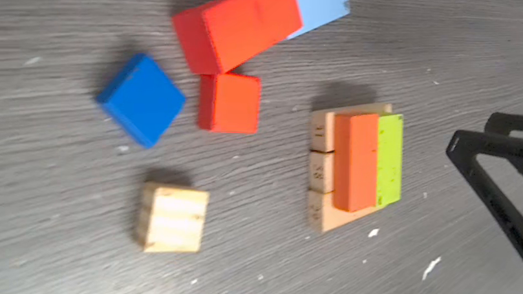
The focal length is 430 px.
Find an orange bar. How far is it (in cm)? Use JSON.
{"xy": [352, 127], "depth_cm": 27.7}
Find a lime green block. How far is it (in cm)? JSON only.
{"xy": [391, 121], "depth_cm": 30.5}
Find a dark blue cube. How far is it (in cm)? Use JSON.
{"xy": [141, 97], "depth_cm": 19.6}
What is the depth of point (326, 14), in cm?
27.2
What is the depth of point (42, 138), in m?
0.183
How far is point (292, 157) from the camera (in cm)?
28.3
